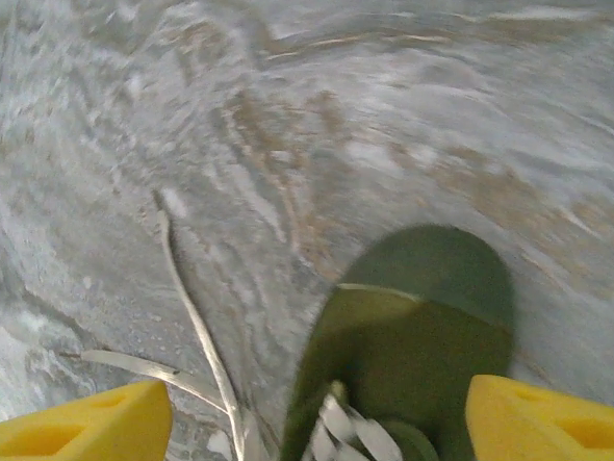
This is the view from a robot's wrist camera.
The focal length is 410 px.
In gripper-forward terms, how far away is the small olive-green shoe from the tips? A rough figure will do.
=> about 4 inches
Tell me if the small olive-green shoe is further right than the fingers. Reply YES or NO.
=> YES
